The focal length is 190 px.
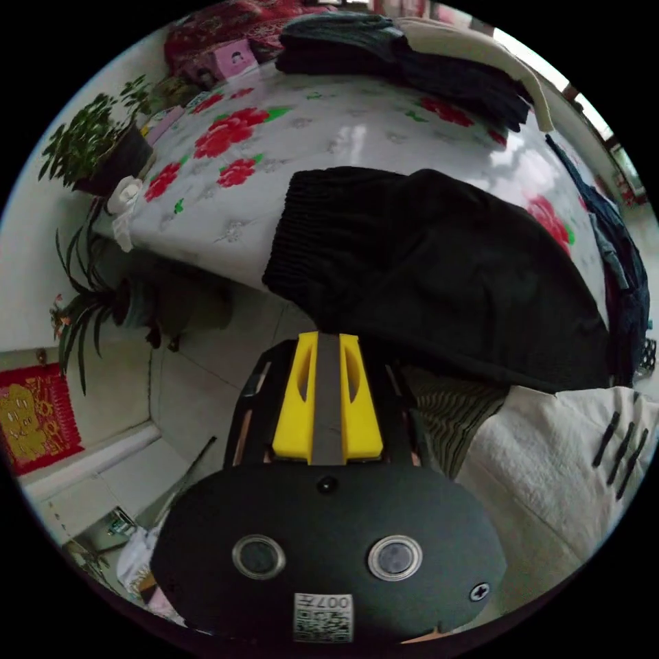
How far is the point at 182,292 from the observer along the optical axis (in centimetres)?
72.3

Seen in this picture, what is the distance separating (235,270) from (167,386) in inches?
61.14

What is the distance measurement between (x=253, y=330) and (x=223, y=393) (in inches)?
18.54

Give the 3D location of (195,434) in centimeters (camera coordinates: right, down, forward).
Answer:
(-105.0, 76.0, 112.1)

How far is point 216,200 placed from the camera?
0.251 m

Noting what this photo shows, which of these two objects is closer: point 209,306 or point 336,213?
point 336,213

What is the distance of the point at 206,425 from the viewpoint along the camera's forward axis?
1108 mm

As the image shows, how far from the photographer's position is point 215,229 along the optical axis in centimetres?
25.2

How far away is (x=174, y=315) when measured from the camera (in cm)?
71.9

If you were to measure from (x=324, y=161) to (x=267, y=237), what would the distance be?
0.544 ft

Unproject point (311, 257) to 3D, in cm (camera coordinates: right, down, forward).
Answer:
(-2.9, -9.6, 23.3)

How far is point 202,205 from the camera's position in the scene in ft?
0.831

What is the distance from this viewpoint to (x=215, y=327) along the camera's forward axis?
1002 millimetres

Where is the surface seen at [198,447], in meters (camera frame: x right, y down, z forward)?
(-1.052, 0.884, 1.118)

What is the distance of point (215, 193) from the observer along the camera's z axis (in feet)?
0.827

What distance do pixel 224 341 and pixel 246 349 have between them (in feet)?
0.550

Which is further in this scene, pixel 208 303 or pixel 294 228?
pixel 208 303

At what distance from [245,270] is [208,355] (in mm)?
1112

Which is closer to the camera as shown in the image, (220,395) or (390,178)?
(390,178)

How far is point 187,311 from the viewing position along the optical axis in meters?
0.732

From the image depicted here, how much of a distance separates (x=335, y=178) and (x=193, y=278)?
916 mm
